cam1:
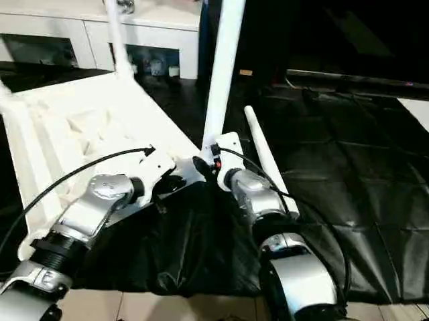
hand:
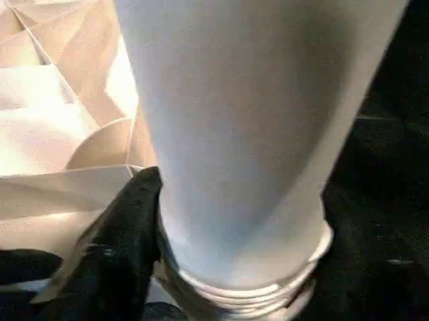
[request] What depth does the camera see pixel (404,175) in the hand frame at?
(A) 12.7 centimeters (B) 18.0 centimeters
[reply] (B) 18.0 centimeters
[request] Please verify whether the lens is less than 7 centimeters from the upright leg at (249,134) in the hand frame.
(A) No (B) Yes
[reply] (B) Yes
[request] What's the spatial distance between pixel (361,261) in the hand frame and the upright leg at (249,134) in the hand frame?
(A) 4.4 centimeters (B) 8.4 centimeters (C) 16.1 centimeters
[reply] (A) 4.4 centimeters
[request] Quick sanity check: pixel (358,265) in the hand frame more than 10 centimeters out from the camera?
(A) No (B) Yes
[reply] (A) No
